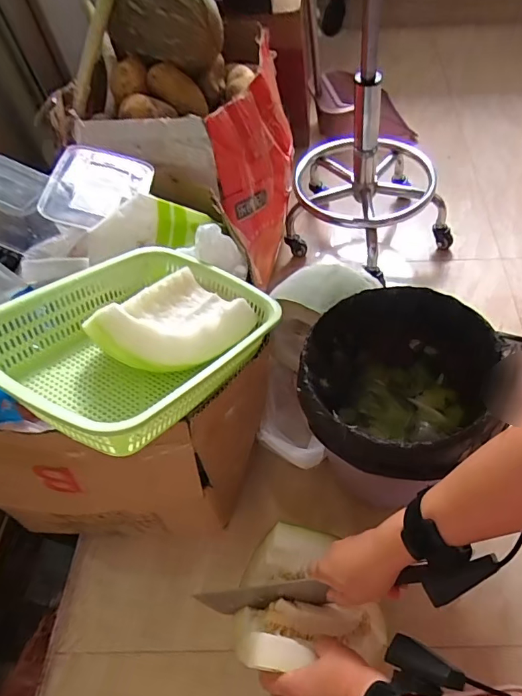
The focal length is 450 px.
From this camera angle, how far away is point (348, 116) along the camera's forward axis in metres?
1.388

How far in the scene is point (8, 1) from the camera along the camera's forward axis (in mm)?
1003

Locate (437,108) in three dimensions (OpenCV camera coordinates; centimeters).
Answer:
(58.5, -73.4, 152.7)

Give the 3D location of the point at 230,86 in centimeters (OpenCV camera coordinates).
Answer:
(-3.8, -47.2, 97.5)

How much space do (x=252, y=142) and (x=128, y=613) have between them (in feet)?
2.591

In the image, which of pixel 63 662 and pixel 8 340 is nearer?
pixel 8 340

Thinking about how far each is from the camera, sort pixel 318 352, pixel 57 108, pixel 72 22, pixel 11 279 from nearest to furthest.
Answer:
1. pixel 318 352
2. pixel 11 279
3. pixel 57 108
4. pixel 72 22

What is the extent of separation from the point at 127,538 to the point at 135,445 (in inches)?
15.29

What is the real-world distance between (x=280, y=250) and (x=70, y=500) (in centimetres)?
73.0

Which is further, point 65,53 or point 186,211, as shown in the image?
point 65,53

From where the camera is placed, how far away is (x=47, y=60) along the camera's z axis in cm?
107.4

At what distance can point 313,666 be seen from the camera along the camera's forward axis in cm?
42.3

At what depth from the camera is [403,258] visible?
1.206m

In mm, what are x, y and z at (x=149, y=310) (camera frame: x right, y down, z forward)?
(-122, -34, 575)

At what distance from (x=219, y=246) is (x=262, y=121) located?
0.348 m

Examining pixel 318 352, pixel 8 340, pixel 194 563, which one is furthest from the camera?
pixel 194 563

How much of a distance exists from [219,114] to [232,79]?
0.240 metres

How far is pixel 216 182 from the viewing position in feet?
2.728

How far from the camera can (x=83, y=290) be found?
0.581 m

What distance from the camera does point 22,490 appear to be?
1.855ft

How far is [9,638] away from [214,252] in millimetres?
727

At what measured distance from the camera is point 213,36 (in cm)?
91.4
